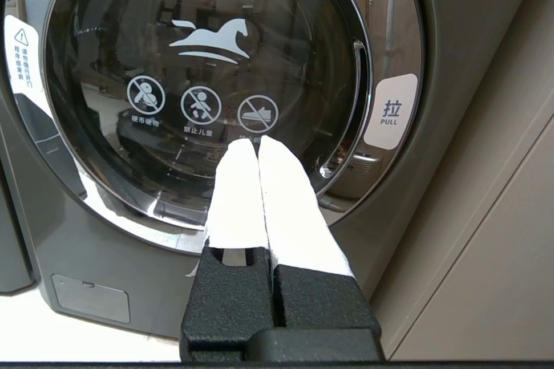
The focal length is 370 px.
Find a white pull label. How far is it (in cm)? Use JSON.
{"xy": [396, 91], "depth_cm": 44.4}
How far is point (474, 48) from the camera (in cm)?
41.7
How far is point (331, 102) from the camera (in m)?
0.477
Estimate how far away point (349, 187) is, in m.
0.523
